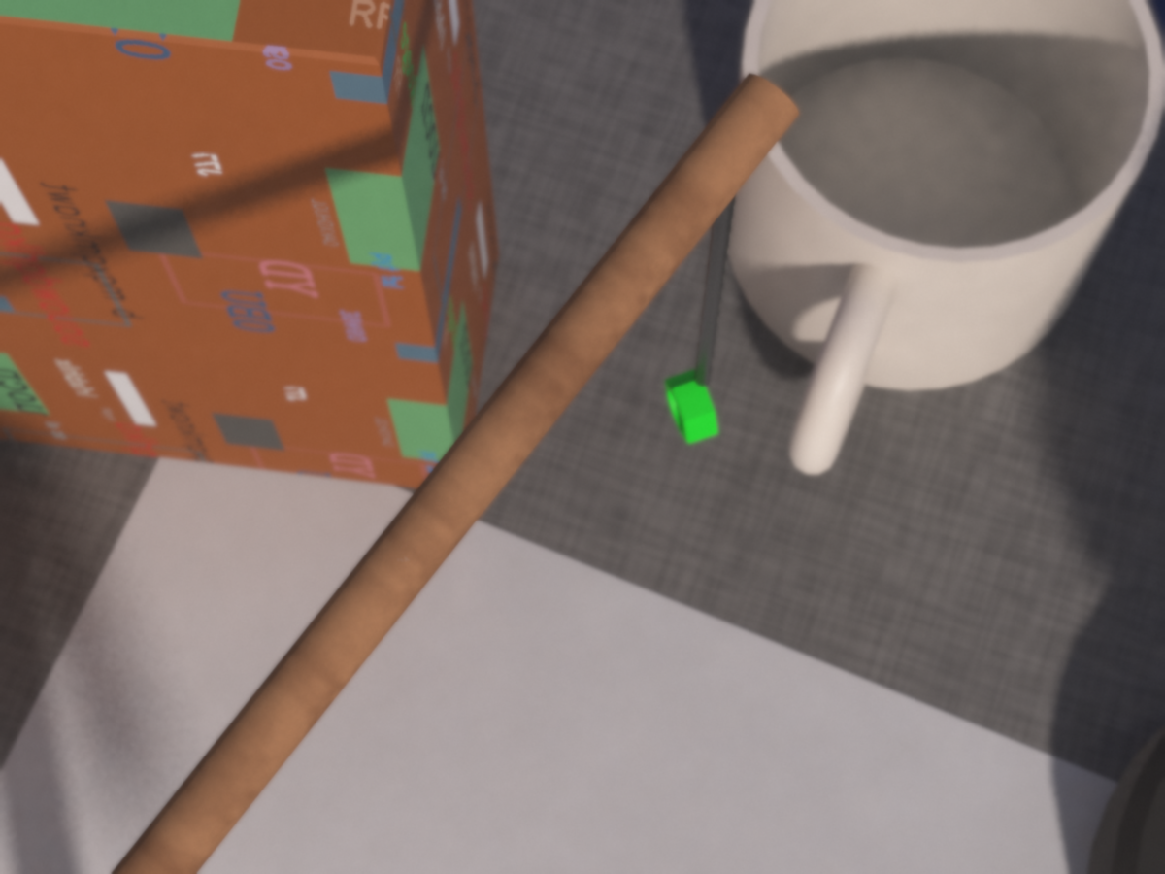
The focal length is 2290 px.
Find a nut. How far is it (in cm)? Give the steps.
Location: (690, 407)
Opposite edges: (680, 374), (702, 438)
Apparent size = sqrt((702 - 680)**2 + (438 - 374)**2) = 68 px
Physical size ~ 1.1 cm
Depth = focal length * physical size / apparent size = 2290 * 1.1 / 68 = 37.0 cm
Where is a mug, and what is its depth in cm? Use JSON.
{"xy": [938, 171], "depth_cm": 53.4}
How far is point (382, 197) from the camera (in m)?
0.360
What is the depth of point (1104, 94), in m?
0.496
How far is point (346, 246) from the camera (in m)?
0.382
